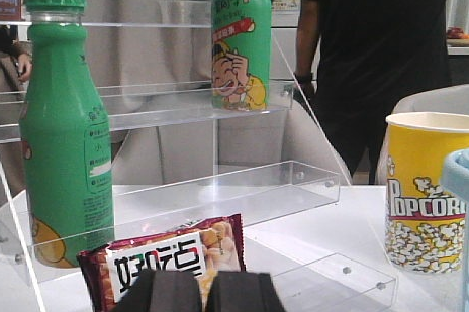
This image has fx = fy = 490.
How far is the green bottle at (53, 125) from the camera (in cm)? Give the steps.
Real span: about 6.2 cm
Edges: (20, 129), (107, 119)
Span in the image = sqrt((107 - 20)^2 + (129 - 119)^2) = 88 px
Distance = focal length * real span / span in the image = 490 * 6.2 / 88 = 34.5 cm
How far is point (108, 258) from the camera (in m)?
0.35
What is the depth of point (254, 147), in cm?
109.4
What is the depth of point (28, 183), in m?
0.37
